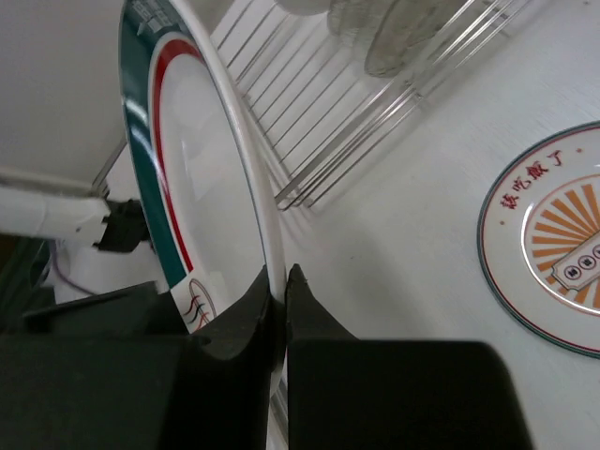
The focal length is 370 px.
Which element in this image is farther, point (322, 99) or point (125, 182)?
point (125, 182)

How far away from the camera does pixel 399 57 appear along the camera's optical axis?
1.203 ft

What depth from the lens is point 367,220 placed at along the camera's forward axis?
0.46 m

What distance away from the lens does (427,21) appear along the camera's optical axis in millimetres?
336

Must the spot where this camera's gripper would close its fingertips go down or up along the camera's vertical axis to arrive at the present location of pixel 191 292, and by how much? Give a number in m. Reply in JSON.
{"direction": "down", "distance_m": 0.026}

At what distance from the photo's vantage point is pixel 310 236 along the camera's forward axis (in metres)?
0.51

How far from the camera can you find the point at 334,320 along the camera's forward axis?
89 mm

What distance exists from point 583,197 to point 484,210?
8.2 cm

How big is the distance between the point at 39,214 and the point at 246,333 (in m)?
0.55

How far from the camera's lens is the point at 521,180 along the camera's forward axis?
348 mm

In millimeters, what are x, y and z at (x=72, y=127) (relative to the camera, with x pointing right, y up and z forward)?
(-501, 228, 801)

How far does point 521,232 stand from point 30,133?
2.996ft

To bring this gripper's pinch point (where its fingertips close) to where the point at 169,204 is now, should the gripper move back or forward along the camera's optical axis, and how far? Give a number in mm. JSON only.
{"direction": "forward", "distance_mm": 108}

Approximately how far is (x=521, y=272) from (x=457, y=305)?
7.0 centimetres

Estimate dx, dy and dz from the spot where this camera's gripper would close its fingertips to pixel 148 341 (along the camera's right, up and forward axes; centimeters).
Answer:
(-0.8, 0.6, -11.6)

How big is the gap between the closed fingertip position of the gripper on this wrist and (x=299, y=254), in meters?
0.37

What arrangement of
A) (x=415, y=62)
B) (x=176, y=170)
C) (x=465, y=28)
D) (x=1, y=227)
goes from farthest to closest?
1. (x=1, y=227)
2. (x=465, y=28)
3. (x=415, y=62)
4. (x=176, y=170)

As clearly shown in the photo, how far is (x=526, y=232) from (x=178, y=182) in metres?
0.31

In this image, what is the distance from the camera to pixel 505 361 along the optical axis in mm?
351

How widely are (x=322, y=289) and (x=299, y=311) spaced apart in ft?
1.31

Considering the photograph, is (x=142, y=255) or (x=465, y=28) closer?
(x=465, y=28)

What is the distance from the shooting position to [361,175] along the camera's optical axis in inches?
18.63

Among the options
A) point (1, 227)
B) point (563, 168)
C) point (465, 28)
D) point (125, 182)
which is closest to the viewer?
point (563, 168)

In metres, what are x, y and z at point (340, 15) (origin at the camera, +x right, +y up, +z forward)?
(0.043, 0.227, 0.384)

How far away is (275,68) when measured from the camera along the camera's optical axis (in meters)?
0.59

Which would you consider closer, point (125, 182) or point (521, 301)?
point (521, 301)

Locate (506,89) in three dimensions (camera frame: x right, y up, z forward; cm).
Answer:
(21.6, 14.7, 38.0)
